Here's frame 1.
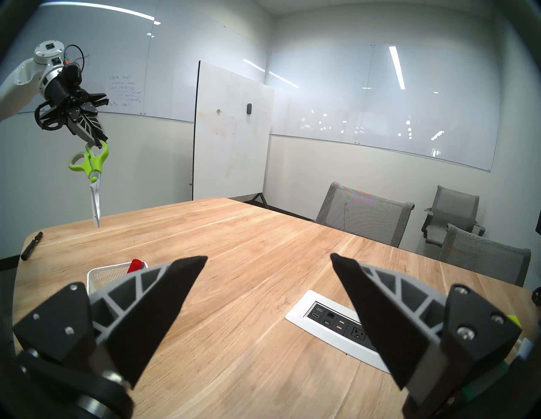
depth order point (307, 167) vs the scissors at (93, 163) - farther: point (307, 167)
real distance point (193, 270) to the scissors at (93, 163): 33 centimeters
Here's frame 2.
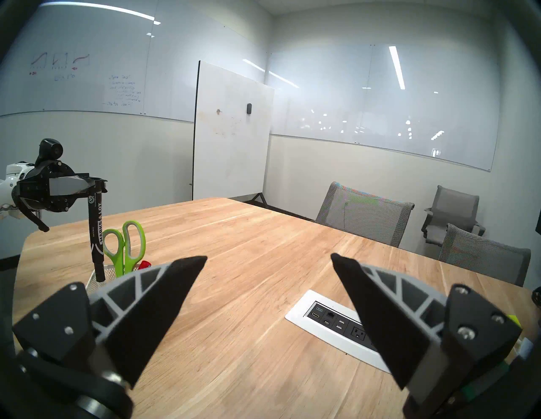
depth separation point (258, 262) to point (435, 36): 105 centimeters
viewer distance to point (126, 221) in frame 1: 72 centimeters
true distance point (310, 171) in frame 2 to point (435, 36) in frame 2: 218 centimeters
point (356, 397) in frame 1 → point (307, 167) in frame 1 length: 272 centimeters
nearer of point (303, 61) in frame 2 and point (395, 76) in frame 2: point (395, 76) in frame 2
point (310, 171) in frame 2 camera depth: 280 centimeters
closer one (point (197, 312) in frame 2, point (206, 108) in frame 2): point (197, 312) in frame 2
